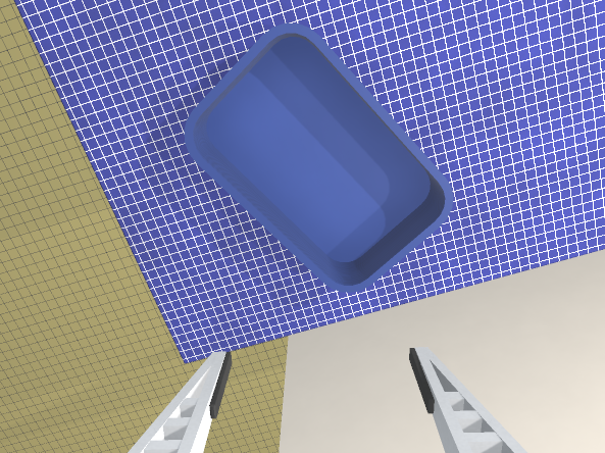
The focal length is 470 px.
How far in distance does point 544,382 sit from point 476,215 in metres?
0.47

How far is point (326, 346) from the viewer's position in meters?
1.08

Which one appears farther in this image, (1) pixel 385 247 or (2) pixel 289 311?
(2) pixel 289 311

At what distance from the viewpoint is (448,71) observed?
43.2 centimetres

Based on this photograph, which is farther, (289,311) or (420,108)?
(289,311)

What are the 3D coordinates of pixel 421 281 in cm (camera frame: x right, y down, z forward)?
(12.8, 5.8, 50.2)

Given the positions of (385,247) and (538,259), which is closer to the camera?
(385,247)

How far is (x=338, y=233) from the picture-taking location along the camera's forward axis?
0.48m

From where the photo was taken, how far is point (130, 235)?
490 millimetres

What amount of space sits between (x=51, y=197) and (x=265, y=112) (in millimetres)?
1145

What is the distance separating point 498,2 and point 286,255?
307 millimetres

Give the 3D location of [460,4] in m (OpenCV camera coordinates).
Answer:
(0.139, -0.195, 0.414)

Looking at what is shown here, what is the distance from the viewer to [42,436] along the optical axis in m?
1.65

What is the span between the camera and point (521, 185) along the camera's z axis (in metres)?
0.47

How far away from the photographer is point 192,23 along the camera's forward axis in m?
0.42

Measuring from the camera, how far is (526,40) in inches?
16.62

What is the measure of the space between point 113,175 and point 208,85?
13.0 centimetres
